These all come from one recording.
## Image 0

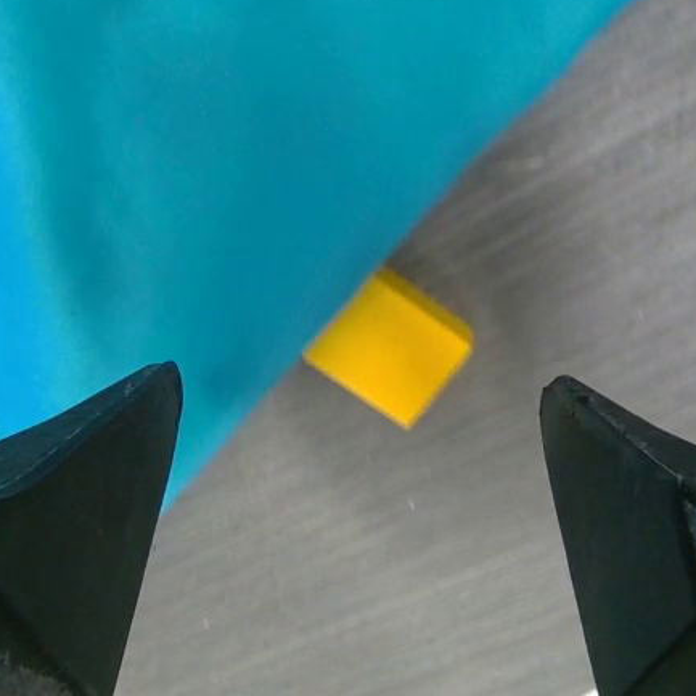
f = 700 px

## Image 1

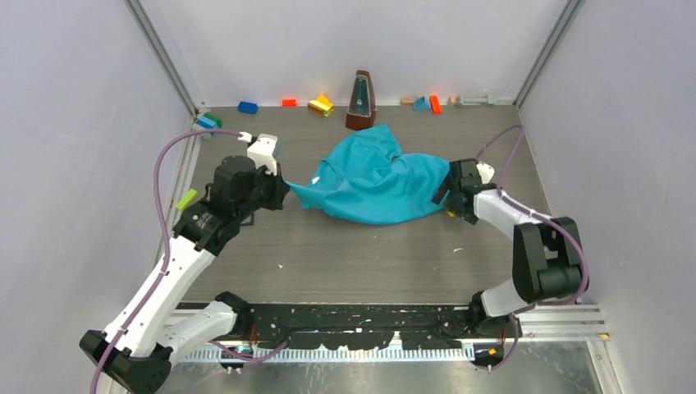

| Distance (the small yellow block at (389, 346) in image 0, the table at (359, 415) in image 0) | 2.8 cm |
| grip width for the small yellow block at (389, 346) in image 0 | 2.8 cm |
